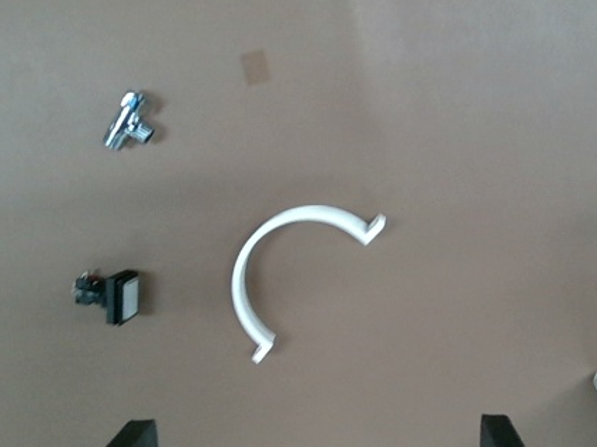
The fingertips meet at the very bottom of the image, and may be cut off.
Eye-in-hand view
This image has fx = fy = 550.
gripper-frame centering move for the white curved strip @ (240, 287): left 10.9 cm, then down 3.8 cm
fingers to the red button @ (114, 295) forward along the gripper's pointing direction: 37.9 cm
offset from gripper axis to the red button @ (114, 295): left 23.3 cm, then down 4.5 cm
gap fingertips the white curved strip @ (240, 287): 40.7 cm
